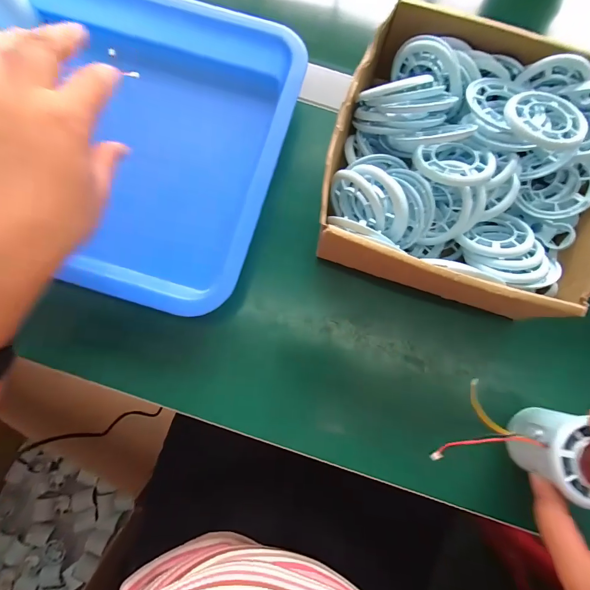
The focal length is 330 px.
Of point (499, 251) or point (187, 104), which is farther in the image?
point (187, 104)

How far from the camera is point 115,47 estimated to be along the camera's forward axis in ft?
1.032

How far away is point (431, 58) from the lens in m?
0.253

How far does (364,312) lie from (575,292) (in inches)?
5.87

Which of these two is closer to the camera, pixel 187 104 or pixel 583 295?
pixel 583 295

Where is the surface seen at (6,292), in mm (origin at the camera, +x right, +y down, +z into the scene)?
(-145, -1, 173)

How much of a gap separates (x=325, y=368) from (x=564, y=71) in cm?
29.8

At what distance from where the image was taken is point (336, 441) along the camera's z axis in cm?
29.6

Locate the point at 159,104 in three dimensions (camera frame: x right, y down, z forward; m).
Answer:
(-0.119, -0.169, 0.302)

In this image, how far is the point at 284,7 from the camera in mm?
1758

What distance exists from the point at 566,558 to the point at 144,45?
0.540 metres

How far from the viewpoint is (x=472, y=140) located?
24.8 centimetres

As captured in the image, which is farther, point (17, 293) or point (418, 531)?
point (418, 531)

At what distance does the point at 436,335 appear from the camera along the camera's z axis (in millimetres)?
276

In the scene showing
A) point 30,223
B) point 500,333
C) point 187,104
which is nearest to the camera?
point 30,223

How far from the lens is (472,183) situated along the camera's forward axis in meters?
0.234

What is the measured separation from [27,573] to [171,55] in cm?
118.8

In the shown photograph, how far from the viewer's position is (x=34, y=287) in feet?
0.614

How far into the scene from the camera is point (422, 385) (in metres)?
0.280

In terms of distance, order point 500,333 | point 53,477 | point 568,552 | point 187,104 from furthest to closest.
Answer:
point 53,477 > point 187,104 > point 500,333 > point 568,552

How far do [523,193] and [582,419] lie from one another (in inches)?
6.72

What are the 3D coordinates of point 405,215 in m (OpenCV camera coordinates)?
(0.080, -0.057, 0.239)

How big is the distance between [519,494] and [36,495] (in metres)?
1.108
